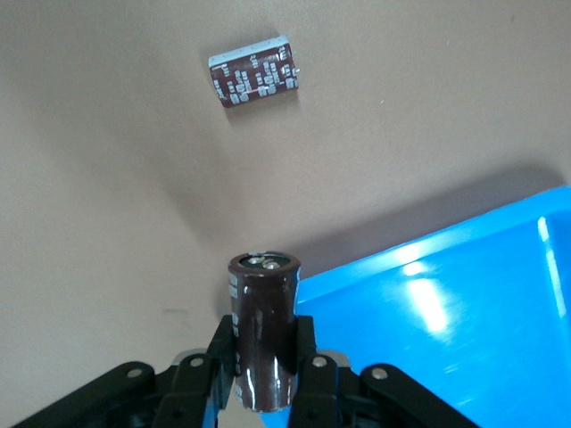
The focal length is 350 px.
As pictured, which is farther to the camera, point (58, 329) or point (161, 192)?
point (58, 329)

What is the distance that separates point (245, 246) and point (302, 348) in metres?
0.12

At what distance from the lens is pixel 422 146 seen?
0.23 meters

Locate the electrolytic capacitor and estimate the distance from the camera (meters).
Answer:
[264, 330], 0.134 meters

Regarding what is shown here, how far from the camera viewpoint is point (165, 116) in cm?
22.0

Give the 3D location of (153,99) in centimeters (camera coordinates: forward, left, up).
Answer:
(21.7, 8.5, 7.5)

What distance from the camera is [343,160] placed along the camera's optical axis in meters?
0.23

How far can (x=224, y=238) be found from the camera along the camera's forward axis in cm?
24.3

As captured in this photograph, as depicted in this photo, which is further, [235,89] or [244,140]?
[244,140]

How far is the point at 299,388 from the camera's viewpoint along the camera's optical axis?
3.93 inches

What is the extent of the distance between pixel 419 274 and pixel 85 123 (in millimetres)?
250

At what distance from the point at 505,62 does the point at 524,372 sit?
236 millimetres

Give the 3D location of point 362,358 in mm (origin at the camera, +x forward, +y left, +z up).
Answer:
(270, -58, -111)

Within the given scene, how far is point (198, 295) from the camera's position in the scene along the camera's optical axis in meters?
0.26

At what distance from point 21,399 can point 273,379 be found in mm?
267

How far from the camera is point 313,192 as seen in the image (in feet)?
0.77

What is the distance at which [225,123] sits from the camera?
0.728ft

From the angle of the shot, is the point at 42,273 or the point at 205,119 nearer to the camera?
the point at 205,119
